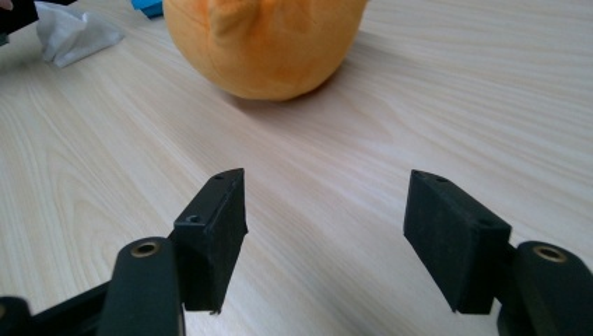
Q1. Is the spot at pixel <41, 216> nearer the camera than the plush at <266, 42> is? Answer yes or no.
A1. No

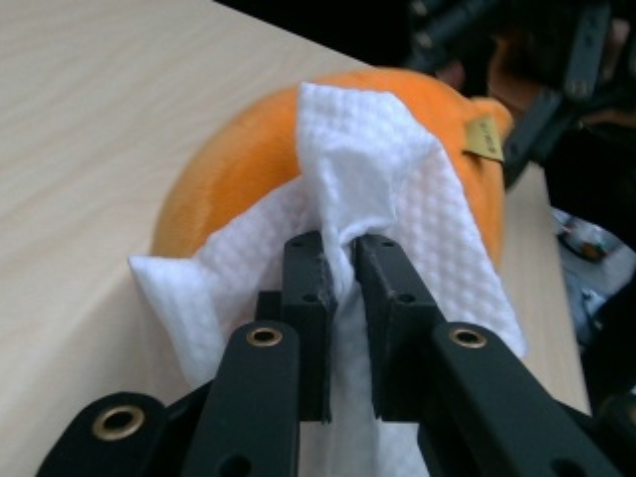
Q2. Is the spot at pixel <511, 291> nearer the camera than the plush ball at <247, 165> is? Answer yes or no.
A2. No

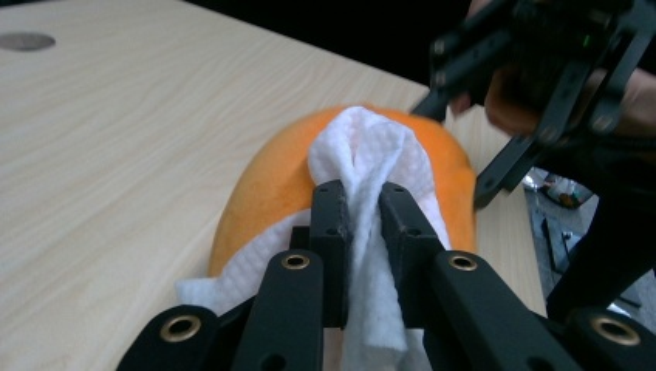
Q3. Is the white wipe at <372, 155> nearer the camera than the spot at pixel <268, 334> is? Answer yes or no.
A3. No

